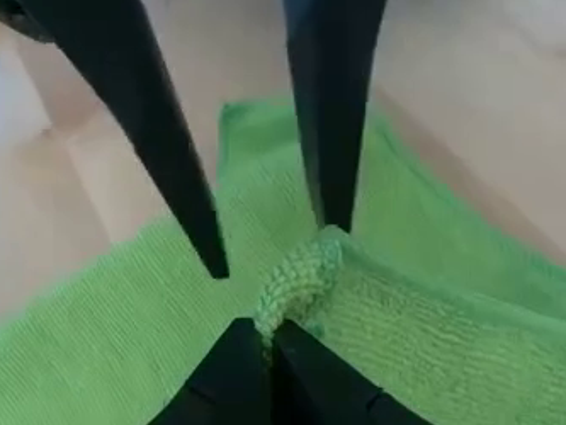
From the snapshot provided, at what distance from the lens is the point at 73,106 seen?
1.040ft

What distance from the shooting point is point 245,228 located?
237 millimetres

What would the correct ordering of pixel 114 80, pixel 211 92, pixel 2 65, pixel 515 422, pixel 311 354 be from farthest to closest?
pixel 2 65
pixel 211 92
pixel 515 422
pixel 114 80
pixel 311 354

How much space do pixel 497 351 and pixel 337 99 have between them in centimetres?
11.5

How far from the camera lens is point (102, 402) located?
21.4 centimetres

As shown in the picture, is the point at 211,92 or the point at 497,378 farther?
the point at 211,92

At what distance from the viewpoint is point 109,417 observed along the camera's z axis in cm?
21.0

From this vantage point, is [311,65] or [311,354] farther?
[311,65]

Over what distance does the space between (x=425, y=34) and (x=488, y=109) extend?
0.054 metres

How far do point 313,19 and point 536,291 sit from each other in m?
0.135

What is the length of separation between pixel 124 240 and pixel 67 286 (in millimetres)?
34

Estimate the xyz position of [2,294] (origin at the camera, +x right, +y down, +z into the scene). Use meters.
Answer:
(-0.141, 0.041, 0.260)

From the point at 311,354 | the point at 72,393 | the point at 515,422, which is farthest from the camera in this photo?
the point at 72,393

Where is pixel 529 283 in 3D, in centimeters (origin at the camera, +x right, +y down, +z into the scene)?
(8.5, 2.5, 20.0)

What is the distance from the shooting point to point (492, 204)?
220mm

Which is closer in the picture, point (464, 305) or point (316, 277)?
point (316, 277)

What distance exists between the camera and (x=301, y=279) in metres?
0.110

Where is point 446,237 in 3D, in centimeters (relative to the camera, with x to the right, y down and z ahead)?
(6.1, 1.0, 21.6)

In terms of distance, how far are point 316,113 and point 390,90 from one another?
153 mm

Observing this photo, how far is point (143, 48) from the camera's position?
0.109 metres

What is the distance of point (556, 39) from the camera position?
0.824 ft

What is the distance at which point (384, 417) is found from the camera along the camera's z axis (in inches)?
2.59
